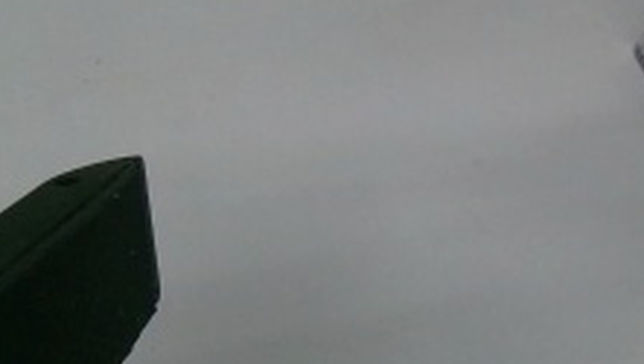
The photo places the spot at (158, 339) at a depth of 7.1in.
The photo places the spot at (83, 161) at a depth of 8.1in.
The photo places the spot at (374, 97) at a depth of 8.9in.
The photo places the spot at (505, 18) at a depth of 9.8in.
